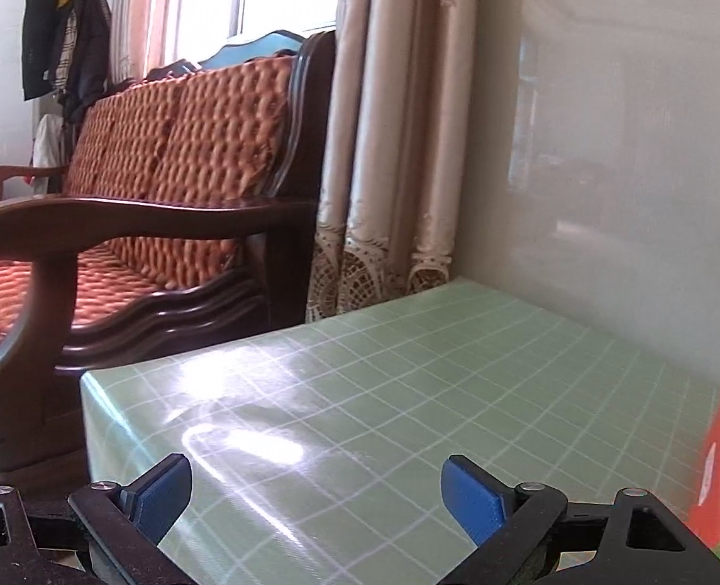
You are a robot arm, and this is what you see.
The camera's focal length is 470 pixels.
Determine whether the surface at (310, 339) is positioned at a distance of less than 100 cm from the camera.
yes
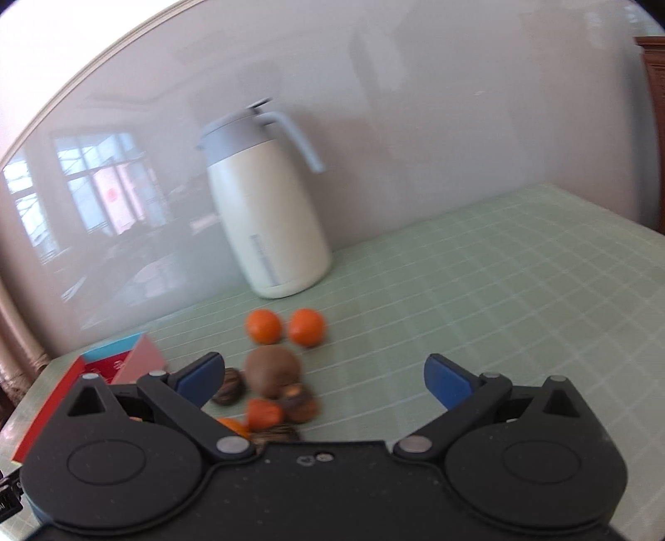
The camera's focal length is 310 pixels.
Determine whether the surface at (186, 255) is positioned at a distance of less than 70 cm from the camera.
yes
